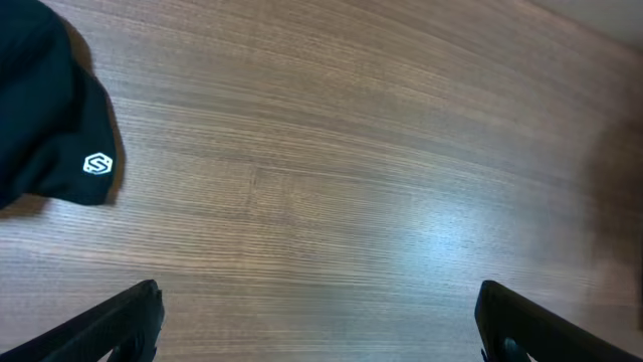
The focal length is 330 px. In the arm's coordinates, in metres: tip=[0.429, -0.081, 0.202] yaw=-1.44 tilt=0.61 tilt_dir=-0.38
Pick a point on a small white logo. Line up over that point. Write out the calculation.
Small white logo: at (98, 162)
Going straight down, the gripper lands at: (245, 232)
Offset right in the picture: about -0.114 m
Offset up in the picture: about 0.057 m
Picture right, in the arm's axes = (cos(yaw), sin(yaw)) = (cos(-1.44), sin(-1.44)) = (0.130, -0.991)
Picture up, in the arm's axes = (-sin(yaw), cos(yaw)) = (0.991, 0.130)
Move = offset right * picture right + offset up * picture up = -0.114 * (0.130, -0.991) + 0.057 * (0.991, 0.130) = (0.042, 0.120) m
Target = tip + move = (0.429, -0.081) + (0.042, 0.120) = (0.471, 0.039) m
Distance to move = sqrt(0.042^2 + 0.120^2) = 0.127 m
Already lined up (within 0.02 m)? 0.127 >= 0.02, so no
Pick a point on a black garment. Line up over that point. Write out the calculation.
Black garment: at (56, 137)
Going straight down, the gripper lands at: (245, 232)
Offset right in the picture: about -0.142 m
Offset up in the picture: about 0.074 m
Picture right, in the arm's axes = (cos(yaw), sin(yaw)) = (cos(-1.44), sin(-1.44)) = (0.130, -0.991)
Picture up, in the arm's axes = (-sin(yaw), cos(yaw)) = (0.991, 0.130)
Move = offset right * picture right + offset up * picture up = -0.142 * (0.130, -0.991) + 0.074 * (0.991, 0.130) = (0.055, 0.150) m
Target = tip + move = (0.429, -0.081) + (0.055, 0.150) = (0.484, 0.069) m
Distance to move = sqrt(0.055^2 + 0.150^2) = 0.160 m
Already lined up (within 0.02 m)? 0.160 >= 0.02, so no
